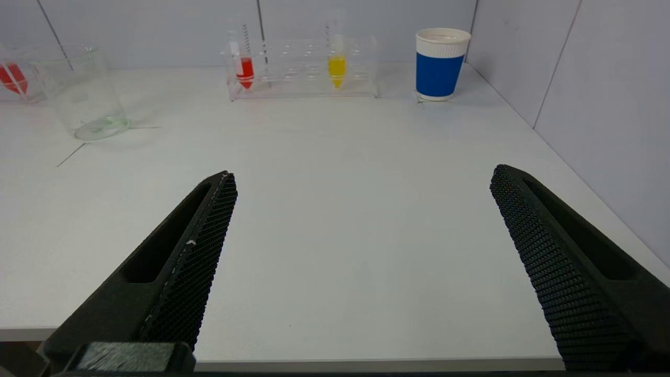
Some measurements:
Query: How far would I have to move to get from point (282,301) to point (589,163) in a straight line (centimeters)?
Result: 34.1 centimeters
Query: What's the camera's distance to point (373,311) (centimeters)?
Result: 24.4 centimeters
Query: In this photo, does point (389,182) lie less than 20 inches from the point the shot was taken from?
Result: yes
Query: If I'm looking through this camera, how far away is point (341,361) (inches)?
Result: 8.5 inches
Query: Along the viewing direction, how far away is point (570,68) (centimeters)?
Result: 37.9 centimeters
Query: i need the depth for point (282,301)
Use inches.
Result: 9.9 inches
